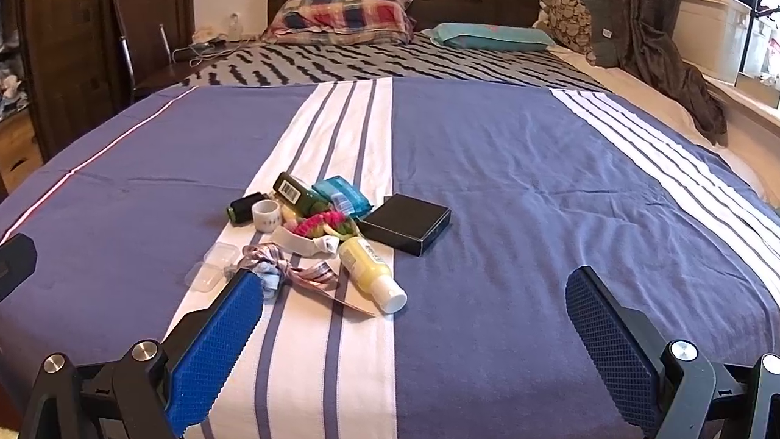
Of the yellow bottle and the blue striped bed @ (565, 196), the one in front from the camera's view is the yellow bottle.
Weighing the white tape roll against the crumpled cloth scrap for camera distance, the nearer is the crumpled cloth scrap.
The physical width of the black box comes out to 8 centimetres.
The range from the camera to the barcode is 42 centimetres.
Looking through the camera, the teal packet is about 44 centimetres away.
